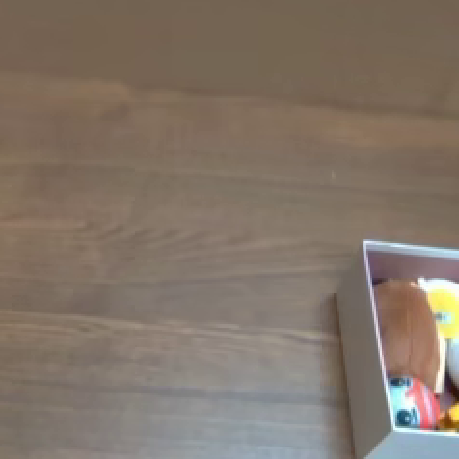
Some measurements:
At a 0.1 m opening, is the brown plush toy narrow enough for the gripper fingers?
yes
Which way must the brown plush toy move to be centred horizontally in the photo, right or left?
left
